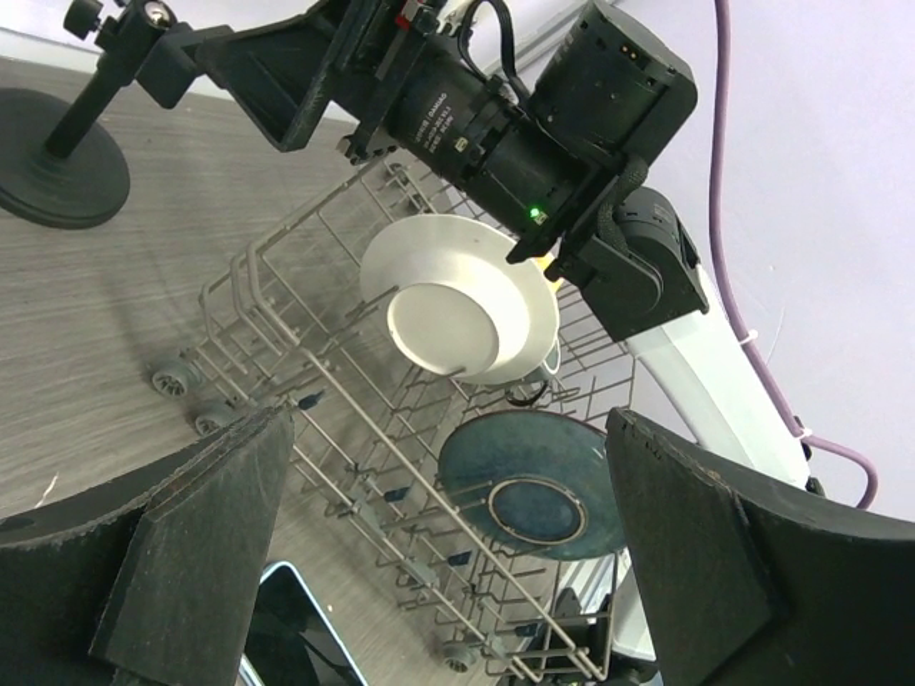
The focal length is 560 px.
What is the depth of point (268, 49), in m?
0.281
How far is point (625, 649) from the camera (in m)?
0.570
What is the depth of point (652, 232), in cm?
29.8
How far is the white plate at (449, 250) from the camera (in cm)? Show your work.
Physical size: about 19.9 cm
Edges: (387, 225), (530, 369)
Apparent size = sqrt((530 - 387)^2 + (369 - 225)^2) = 203 px
Distance = focal length * physical size / apparent size = 560 * 19.9 / 203 = 54.9 cm
